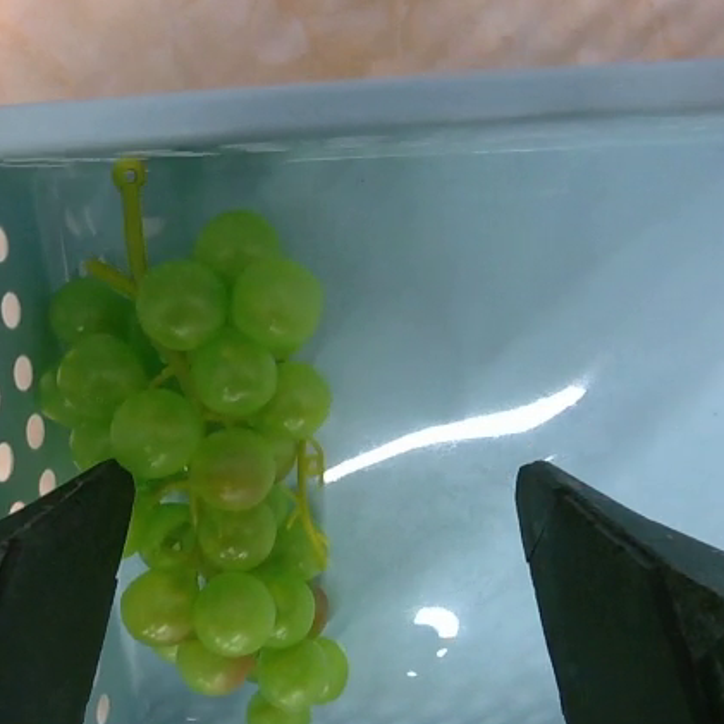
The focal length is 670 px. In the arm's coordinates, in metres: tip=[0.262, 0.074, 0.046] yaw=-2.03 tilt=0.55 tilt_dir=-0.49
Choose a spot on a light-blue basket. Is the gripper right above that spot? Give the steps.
Light-blue basket: at (594, 270)
Spot straight below the gripper: (325, 426)
Error right in the picture ≈ 0.068 m
Error up in the picture ≈ 0.041 m
Picture right, in the arm's axes = (cos(yaw), sin(yaw)) = (cos(-2.03), sin(-2.03)) = (-0.443, -0.896)
Picture up, in the arm's axes = (-sin(yaw), cos(yaw)) = (0.896, -0.443)
Move = error right × picture right + error up × picture up = 0.068 × (-0.443, -0.896) + 0.041 × (0.896, -0.443) = (0.007, -0.079) m
Goal = tip + move = (0.262, 0.074) + (0.007, -0.079) = (0.269, -0.005) m
Distance to move = √(0.007² + (-0.079)²) = 0.079 m
Lined up (within 0.02 m)? 0.079 ≥ 0.02, so no
